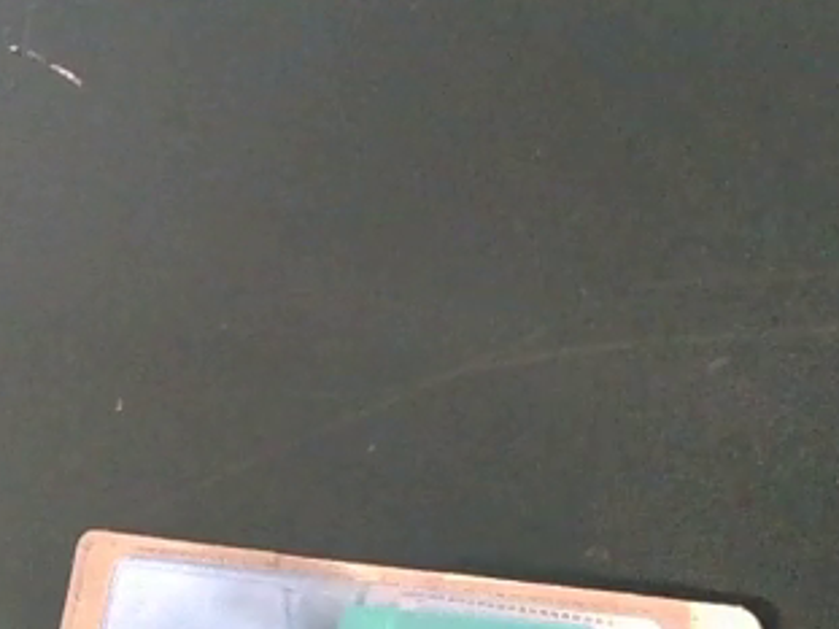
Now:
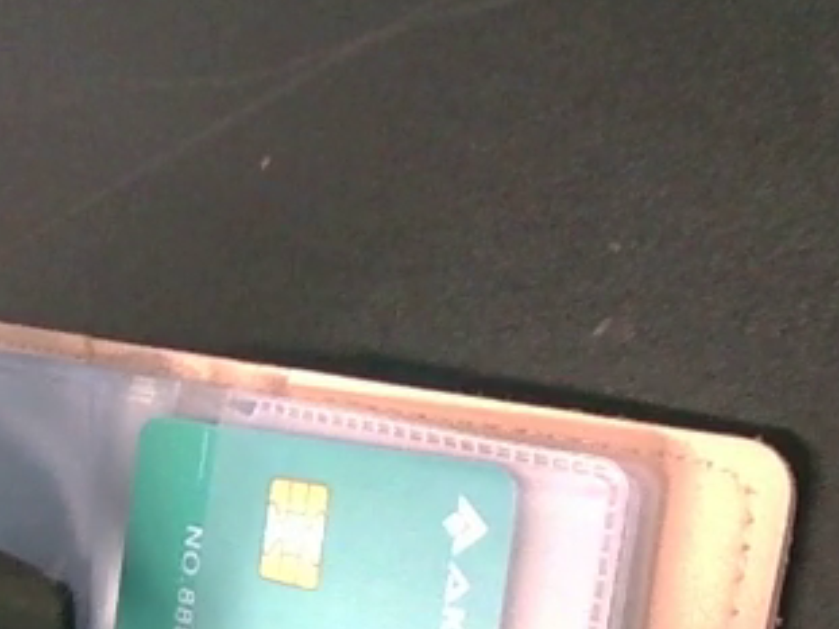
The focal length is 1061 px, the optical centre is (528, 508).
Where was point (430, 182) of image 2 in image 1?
[481, 463]
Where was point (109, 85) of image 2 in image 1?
[258, 392]
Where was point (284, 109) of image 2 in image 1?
[384, 415]
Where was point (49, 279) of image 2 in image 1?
[210, 517]
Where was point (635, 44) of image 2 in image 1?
[603, 391]
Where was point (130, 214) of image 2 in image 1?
[273, 476]
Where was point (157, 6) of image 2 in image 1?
[295, 346]
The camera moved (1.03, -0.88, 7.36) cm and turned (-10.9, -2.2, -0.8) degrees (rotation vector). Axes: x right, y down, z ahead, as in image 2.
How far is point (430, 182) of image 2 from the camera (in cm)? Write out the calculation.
Match in image 1: (481, 463)
Lens distortion: small
Corrected for the turn = (481, 463) rotated by (10.9, 2.2, 0.8) degrees = (523, 256)
Parallax in x = 523 - 430 = 93 px
Pixels from centre = 523 - 528 = -5 px
Depth = (focal length * move right - pixels from centre * move ahead) / parallax = (1061 * 1.03 - (-5) * 7.36) / 93 = (1092.83 - (-36.8)) / 93 = 1129.63 / 93 = 12.1 cm
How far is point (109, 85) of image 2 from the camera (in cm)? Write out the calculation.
Match in image 1: (258, 392)
Lens distortion: small
Corrected for the turn = (258, 392) rotated by (10.9, 2.2, 0.8) degrees = (294, 179)
Parallax in x = 294 - 109 = 185 px
Pixels from centre = 294 - 528 = -234 px
Depth = (focal length * move right - pixels from centre * move ahead) / parallax = (1061 * 1.03 - (-234) * 7.36) / 185 = (1092.83 - (-1722.24)) / 185 = 2815.07 / 185 = 15.2 cm
